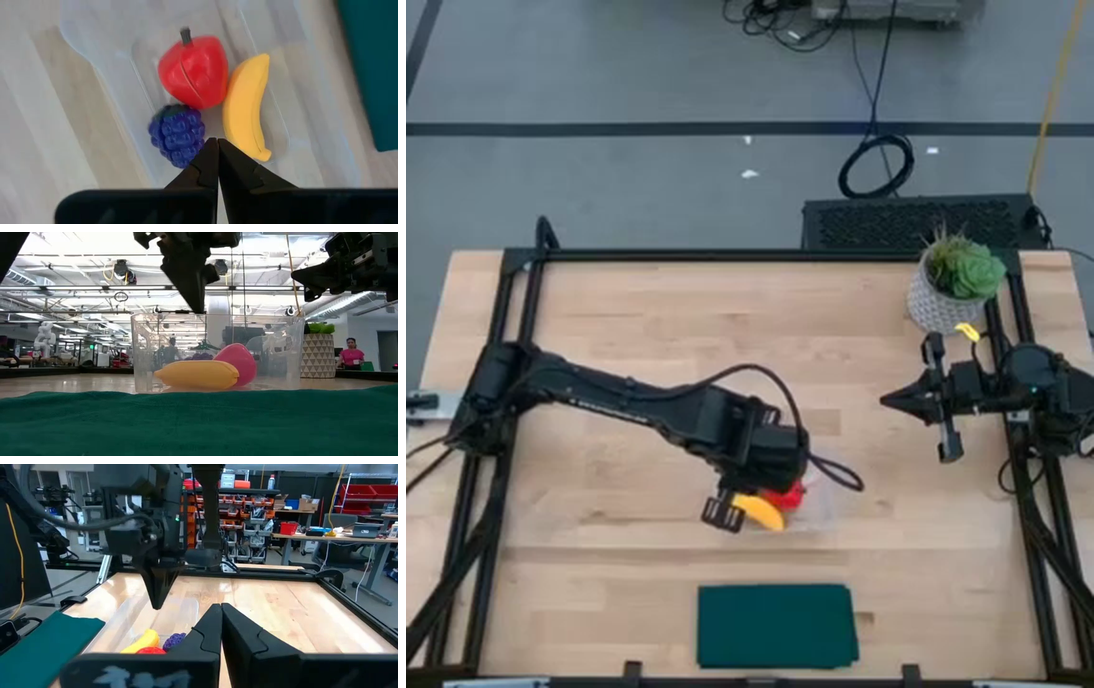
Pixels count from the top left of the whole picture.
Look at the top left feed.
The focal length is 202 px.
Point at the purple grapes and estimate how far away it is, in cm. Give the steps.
Location: (178, 133)
Edges: (160, 152), (199, 110)
Size in pixels = sqrt((199 - 160)^2 + (152 - 110)^2) = 57 px
Real size: about 4.8 cm
Distance = focal length * real size / size in pixels = 202 * 4.8 / 57 = 17.0 cm
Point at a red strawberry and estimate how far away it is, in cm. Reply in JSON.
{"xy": [193, 71], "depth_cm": 15.4}
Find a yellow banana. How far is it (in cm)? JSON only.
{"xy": [245, 108], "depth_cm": 17.5}
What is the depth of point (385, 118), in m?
0.194
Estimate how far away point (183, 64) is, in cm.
15.2
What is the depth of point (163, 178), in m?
0.222
